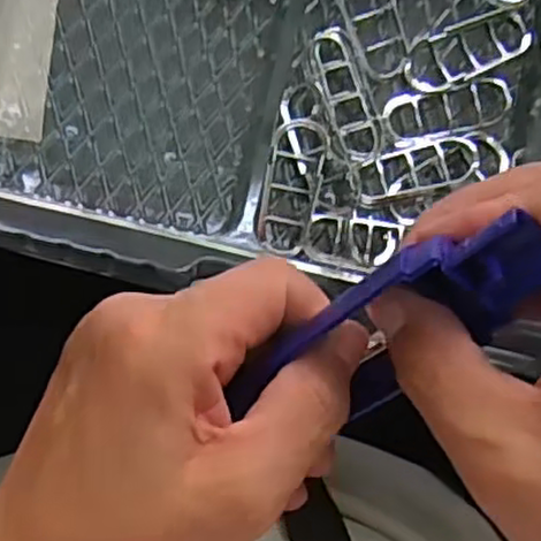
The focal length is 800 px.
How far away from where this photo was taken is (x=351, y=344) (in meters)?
0.24

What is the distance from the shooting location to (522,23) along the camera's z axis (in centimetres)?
33.7

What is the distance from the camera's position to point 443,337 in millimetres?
220

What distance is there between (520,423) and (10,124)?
21.1 cm

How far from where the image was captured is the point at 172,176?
0.31m

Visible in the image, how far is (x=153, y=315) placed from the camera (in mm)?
219

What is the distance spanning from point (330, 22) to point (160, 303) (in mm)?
158

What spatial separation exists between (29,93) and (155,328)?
0.449 feet

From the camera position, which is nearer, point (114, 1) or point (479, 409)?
point (479, 409)

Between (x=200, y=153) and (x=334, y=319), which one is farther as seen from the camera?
(x=200, y=153)

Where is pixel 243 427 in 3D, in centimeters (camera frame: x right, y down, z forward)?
(-0.8, 4.4, 22.1)

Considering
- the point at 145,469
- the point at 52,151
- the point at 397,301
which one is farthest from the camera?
the point at 52,151

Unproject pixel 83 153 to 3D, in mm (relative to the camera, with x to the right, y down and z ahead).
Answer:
(-72, -45, 309)

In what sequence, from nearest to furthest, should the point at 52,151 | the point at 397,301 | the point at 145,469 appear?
the point at 145,469 → the point at 397,301 → the point at 52,151

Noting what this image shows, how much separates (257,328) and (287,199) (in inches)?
4.02

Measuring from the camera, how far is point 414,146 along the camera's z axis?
0.33 metres

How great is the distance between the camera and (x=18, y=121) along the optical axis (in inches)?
11.93

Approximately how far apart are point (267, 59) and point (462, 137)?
3.30 inches

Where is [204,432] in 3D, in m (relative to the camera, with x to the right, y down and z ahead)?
(-0.019, 0.045, 0.221)

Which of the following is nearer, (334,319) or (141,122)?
(334,319)

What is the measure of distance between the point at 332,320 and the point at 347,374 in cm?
1.9

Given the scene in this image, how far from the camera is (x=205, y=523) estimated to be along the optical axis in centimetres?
21.2

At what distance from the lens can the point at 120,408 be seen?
0.693 feet
